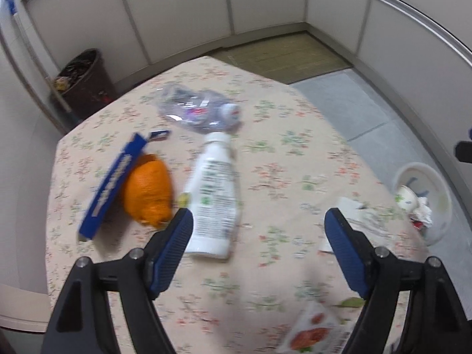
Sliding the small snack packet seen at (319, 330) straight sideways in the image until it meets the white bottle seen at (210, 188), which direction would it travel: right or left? left
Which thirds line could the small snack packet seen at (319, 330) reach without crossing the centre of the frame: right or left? right
